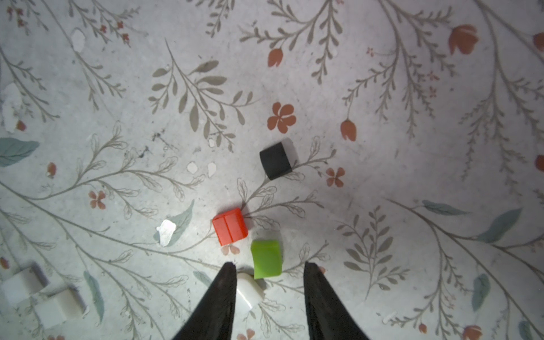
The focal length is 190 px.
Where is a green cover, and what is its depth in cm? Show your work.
Position in the image: (265, 259)
Edges: (253, 260), (282, 256)
Size in the image = √((282 - 253)² + (260 - 256)²) = 29 px
True size ≈ 1.7 cm
Depth = focal length · true size / size in the image = 190 · 1.7 / 29 = 11.1 cm
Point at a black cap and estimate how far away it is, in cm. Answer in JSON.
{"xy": [276, 160], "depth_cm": 10.6}
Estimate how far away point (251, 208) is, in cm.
11.7
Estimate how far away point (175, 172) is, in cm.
11.7
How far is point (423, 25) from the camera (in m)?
0.103
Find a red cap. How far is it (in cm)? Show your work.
Position in the image: (229, 225)
Edges: (224, 212), (235, 242)
Size in the image = √((235 - 224)² + (242 - 212)²) = 32 px
True size ≈ 1.8 cm
Depth = focal length · true size / size in the image = 190 · 1.8 / 32 = 10.7 cm
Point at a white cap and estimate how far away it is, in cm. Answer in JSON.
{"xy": [250, 289], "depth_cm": 11.5}
